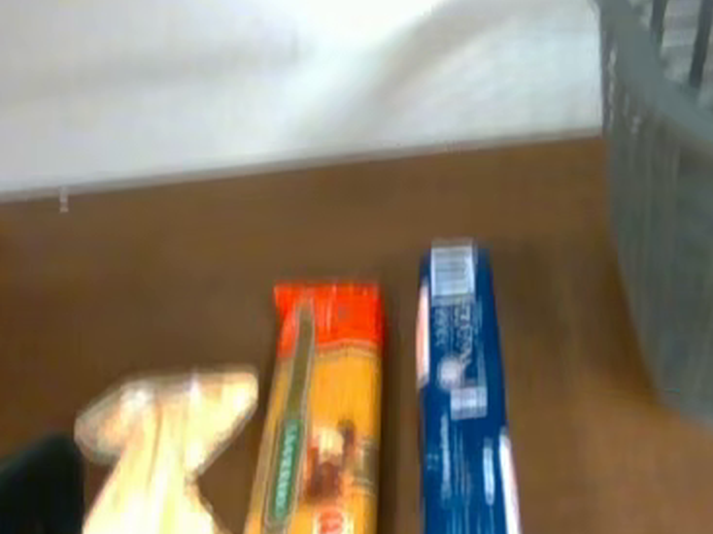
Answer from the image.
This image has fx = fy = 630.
**Question:** am i right that the spot at pixel (x=45, y=181) is further from camera than the spot at pixel (x=546, y=358)
A: Yes
B: No
**Answer:** A: Yes

**Question:** Does the camera see the spot at pixel (x=142, y=96) from a shorter distance than the spot at pixel (x=358, y=381)?
A: No
B: Yes
**Answer:** A: No

**Question:** Let me know the depth of the spot at pixel (x=257, y=226).
A: 154 centimeters
B: 64 centimeters
C: 238 centimeters
D: 99 centimeters
**Answer:** B: 64 centimeters

